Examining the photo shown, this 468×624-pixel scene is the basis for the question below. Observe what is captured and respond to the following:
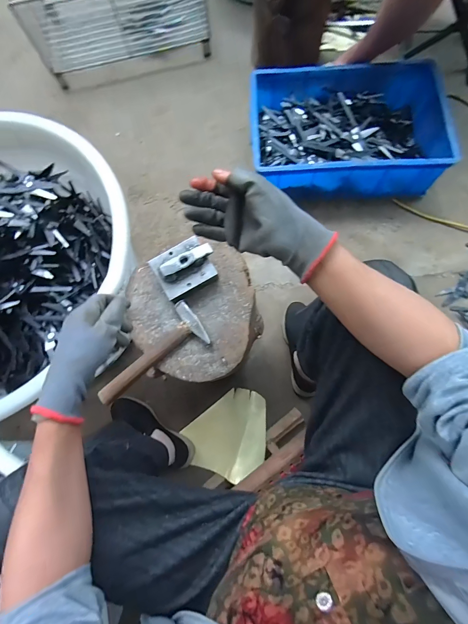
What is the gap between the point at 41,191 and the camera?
68.7 cm

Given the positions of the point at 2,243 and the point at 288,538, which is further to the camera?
the point at 2,243

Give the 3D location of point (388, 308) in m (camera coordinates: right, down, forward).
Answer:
(0.150, -0.003, 0.290)

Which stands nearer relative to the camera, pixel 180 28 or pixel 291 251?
pixel 291 251

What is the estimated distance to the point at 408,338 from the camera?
0.292 meters

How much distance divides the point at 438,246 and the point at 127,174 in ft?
3.244

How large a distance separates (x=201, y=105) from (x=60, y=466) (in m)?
1.180

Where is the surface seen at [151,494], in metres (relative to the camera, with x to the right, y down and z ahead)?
(-0.112, 0.246, 0.395)

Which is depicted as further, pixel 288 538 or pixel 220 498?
pixel 220 498

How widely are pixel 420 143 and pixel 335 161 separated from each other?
0.984 ft

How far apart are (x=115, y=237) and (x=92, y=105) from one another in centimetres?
88.5

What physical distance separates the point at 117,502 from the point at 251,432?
0.394 meters

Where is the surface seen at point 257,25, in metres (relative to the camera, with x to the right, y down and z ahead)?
(0.072, -0.884, 0.924)

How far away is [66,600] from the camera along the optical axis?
0.833ft

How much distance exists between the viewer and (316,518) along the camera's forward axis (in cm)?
28.4

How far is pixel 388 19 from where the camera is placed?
0.730 metres

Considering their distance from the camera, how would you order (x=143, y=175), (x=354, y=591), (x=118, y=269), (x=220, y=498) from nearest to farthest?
(x=354, y=591) → (x=220, y=498) → (x=118, y=269) → (x=143, y=175)

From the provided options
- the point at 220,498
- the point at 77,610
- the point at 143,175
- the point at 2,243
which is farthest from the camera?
the point at 143,175

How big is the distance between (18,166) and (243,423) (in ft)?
2.669

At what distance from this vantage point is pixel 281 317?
82.0 centimetres

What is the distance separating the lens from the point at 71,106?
3.584 ft

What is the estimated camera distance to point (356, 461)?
402 millimetres

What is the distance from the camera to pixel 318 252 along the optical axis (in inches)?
11.91
